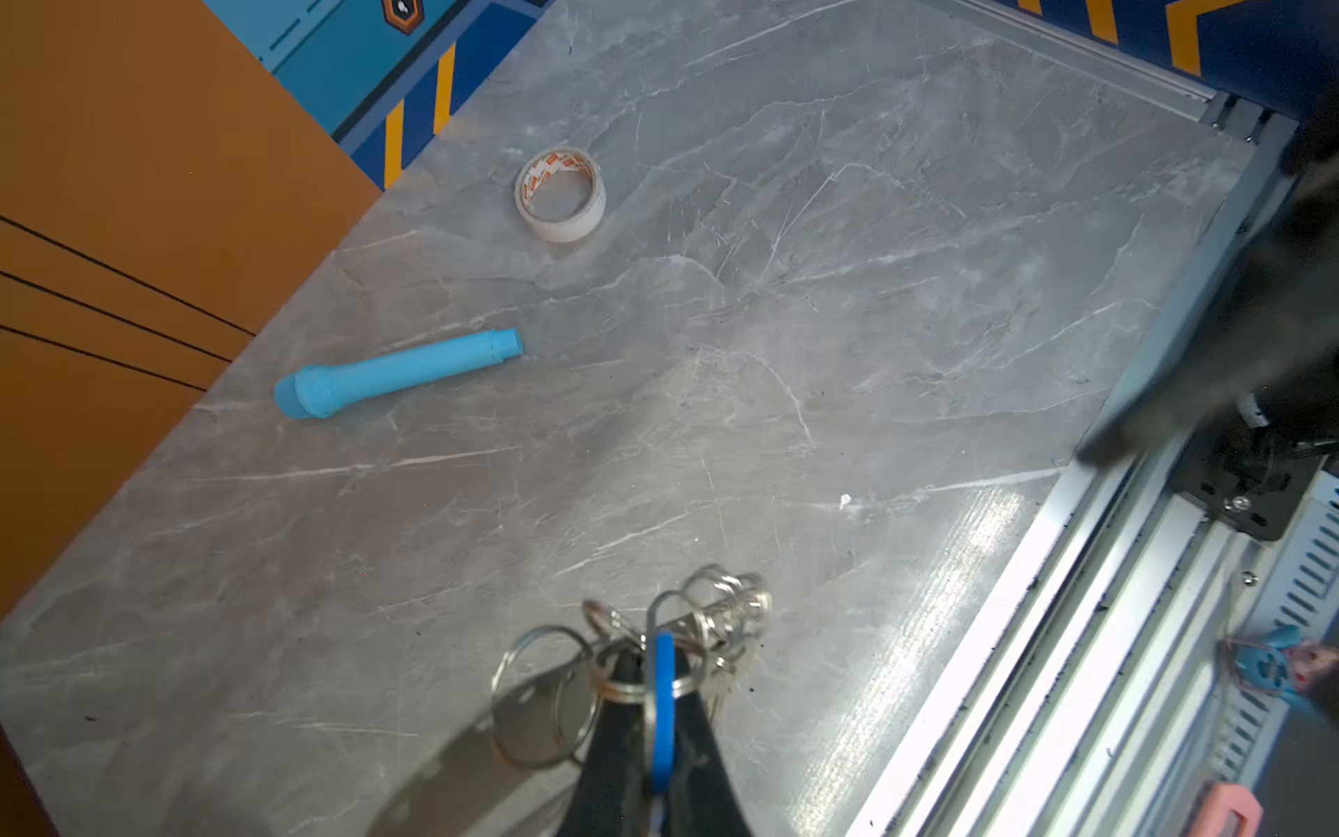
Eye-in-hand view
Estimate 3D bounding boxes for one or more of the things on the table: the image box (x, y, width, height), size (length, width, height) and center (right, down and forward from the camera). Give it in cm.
- white tape roll: [515, 148, 91, 95], [9.8, 9.0, 2.1], [-11.2, -21.8, 48.6] cm

